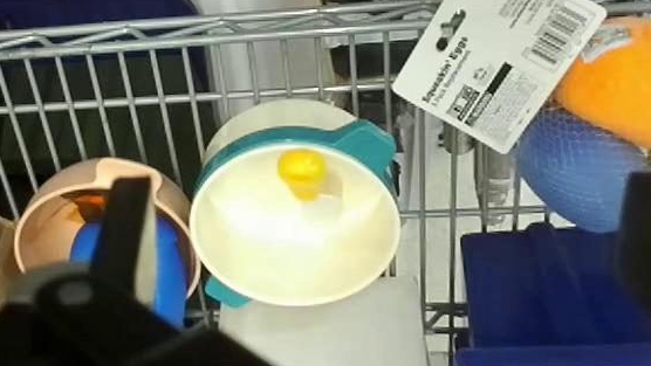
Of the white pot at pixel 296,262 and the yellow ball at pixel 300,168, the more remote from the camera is the white pot.
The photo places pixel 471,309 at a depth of 52.2 cm.
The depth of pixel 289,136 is 48.3 cm.
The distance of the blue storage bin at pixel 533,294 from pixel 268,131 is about 18.3 cm.
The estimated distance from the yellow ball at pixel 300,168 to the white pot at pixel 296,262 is 9.5 cm.
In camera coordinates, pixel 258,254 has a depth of 55.2 cm.
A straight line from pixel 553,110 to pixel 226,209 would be 19.9 cm long.
